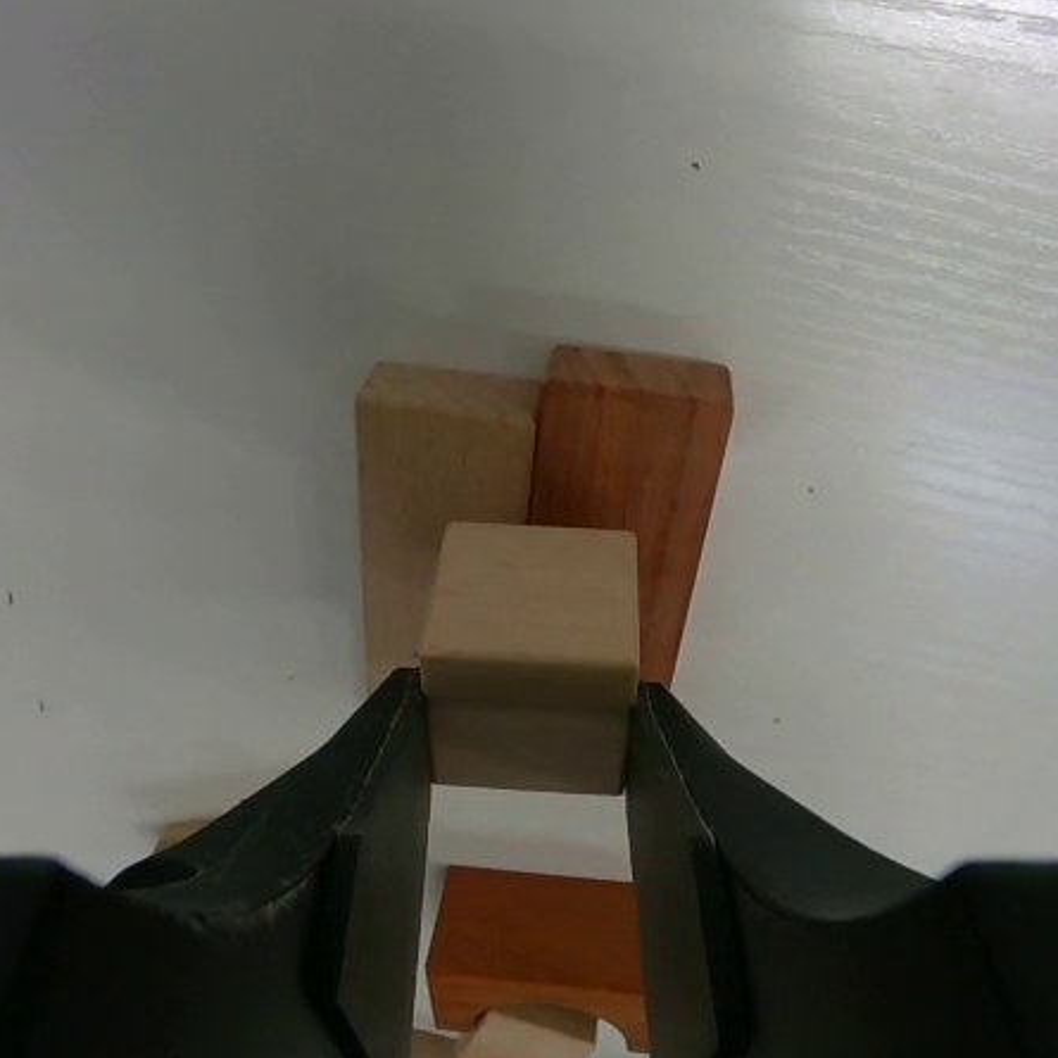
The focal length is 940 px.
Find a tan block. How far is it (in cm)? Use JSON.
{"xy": [533, 1044], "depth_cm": 23.9}
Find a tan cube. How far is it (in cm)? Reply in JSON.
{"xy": [529, 647], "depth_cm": 12.7}
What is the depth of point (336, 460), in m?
0.175
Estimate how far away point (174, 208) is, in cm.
14.9
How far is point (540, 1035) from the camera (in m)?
0.236
